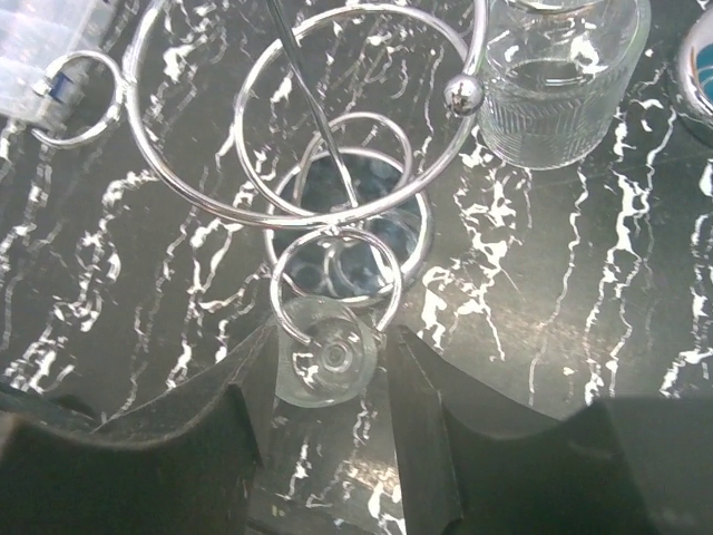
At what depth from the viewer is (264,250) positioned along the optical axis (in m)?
0.430

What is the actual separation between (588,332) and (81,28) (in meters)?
0.549

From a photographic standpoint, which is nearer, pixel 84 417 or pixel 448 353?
pixel 448 353

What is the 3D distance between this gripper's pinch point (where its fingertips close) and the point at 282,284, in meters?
0.277

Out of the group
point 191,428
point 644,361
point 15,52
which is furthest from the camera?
point 15,52

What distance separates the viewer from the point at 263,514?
15.31 inches

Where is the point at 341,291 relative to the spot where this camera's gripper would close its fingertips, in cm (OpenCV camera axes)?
(0.1, 0.1, 26.4)

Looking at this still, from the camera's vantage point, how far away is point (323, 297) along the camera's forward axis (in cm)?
41.2

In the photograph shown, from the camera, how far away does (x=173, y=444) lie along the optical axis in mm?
60

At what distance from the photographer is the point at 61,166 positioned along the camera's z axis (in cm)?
48.1

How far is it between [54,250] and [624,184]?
0.522 meters

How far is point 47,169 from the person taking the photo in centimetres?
48.2

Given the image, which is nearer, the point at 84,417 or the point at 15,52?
the point at 84,417

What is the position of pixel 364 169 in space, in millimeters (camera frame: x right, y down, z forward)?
(7, -86, 430)

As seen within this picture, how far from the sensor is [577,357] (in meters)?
0.377

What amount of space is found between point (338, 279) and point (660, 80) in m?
0.319

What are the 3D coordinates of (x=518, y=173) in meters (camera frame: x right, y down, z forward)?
(0.137, -0.080, 0.415)

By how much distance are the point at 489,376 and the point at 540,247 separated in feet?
0.367

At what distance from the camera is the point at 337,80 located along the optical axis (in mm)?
457

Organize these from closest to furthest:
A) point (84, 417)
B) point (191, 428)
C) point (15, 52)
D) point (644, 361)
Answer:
point (191, 428), point (644, 361), point (84, 417), point (15, 52)

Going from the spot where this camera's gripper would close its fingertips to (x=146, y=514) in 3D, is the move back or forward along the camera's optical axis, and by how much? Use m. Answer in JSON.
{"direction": "back", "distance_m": 0.093}

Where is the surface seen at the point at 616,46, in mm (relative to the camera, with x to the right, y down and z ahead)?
(122, -104, 232)

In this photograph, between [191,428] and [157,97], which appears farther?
[157,97]

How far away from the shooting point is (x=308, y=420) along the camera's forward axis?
0.394 metres

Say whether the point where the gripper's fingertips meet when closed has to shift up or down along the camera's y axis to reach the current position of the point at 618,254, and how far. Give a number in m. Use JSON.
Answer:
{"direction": "up", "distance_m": 0.029}

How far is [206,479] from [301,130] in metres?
0.410

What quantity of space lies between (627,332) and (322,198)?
0.269 m
